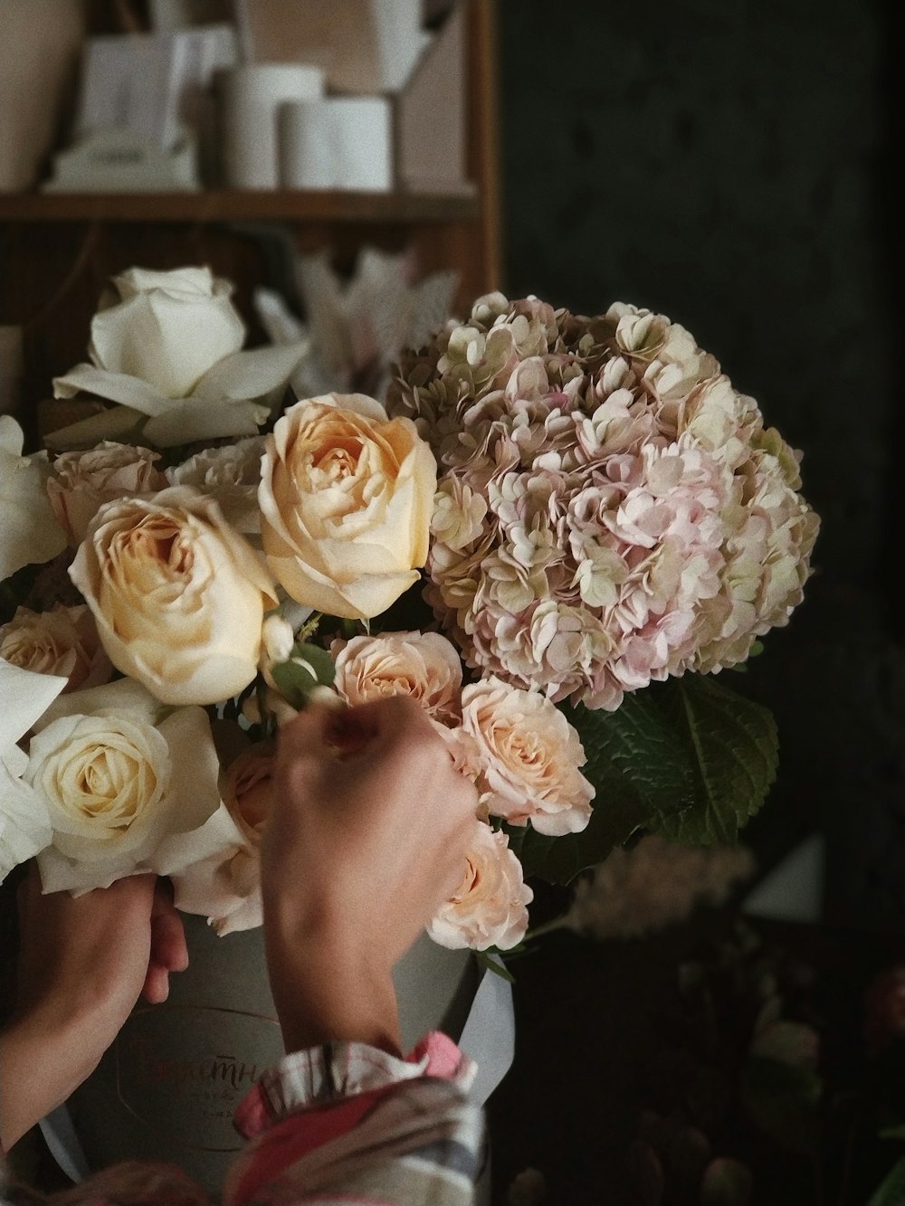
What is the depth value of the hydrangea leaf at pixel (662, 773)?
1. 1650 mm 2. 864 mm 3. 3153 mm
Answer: 2
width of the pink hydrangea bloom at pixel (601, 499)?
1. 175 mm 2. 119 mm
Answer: 1
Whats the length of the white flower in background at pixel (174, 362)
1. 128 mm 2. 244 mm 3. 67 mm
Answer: 1
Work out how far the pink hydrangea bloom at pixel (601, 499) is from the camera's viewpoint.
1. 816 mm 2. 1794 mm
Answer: 1
